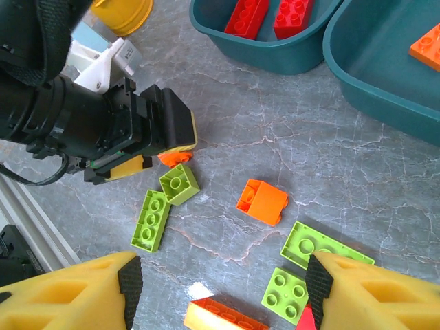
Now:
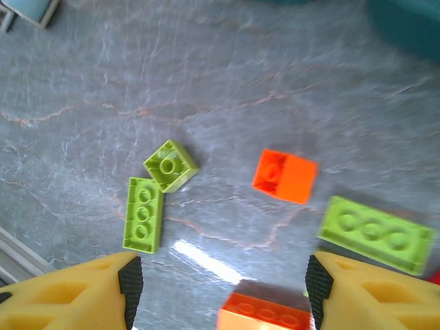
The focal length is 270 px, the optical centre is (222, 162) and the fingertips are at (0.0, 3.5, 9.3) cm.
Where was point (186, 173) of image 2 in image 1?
[188, 189]
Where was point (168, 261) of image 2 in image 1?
[162, 263]
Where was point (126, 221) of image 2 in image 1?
[137, 224]
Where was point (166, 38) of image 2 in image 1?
[196, 92]
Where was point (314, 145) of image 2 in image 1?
[291, 181]
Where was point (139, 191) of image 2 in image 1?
[152, 201]
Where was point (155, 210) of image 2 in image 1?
[160, 218]
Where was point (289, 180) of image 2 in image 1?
[260, 202]
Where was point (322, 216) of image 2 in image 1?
[286, 239]
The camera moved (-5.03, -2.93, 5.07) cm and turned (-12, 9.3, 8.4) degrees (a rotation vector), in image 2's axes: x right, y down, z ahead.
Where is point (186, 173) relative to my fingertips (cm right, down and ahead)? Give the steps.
Same point in image 1: (188, 189)
Lens distortion: small
Without the rotation = (188, 189) rotated by (12, -9.3, -8.4) degrees = (142, 140)
Parallax in x = 142 - 186 = -44 px
Pixels from centre = 142 - 222 = -80 px
Depth = (focal length × move right - pixels from centre × move ahead) / parallax = (270 × (-5.03) - (-80) × 5.07) / (-44) = (-1358.1 - (-405.6)) / (-44) = -952.5 / (-44) = 21.6 cm
Right of the camera = (x - centre x) × depth / focal length = (186 - 222) × 21.6 / 270 = -2.9 cm
Down from the camera = (y - centre y) × depth / focal length = (173 - 162) × 21.6 / 270 = 0.9 cm
From the fingertips = (right, down, depth) - fingertips = (-2.9, 0.9, 21.6) - (0.0, 3.5, 9.3) = (-2.9, -2.6, 12.3) cm
Between the fingers? no
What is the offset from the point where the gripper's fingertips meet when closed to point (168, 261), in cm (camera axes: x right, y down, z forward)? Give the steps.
Same point in image 1: (162, 263)
Lens distortion: small
Without the rotation = (162, 263) rotated by (12, -9.3, -8.4) degrees = (130, 216)
Parallax in y = 216 - 261 = -45 px
Pixels from centre = 216 - 162 = 54 px
Depth = (focal length × move down - pixels from centre × move ahead) / parallax = (270 × (-2.93) - 54 × 5.07) / (-45) = (-791.1 - 273.78) / (-45) = -1064.88 / (-45) = 23.7 cm
Right of the camera = (x - centre x) × depth / focal length = (168 - 222) × 23.7 / 270 = -4.7 cm
Down from the camera = (y - centre y) × depth / focal length = (261 - 162) × 23.7 / 270 = 8.7 cm
From the fingertips = (right, down, depth) - fingertips = (-4.7, 8.7, 23.7) - (0.0, 3.5, 9.3) = (-4.7, 5.2, 14.4) cm
Between the fingers? no
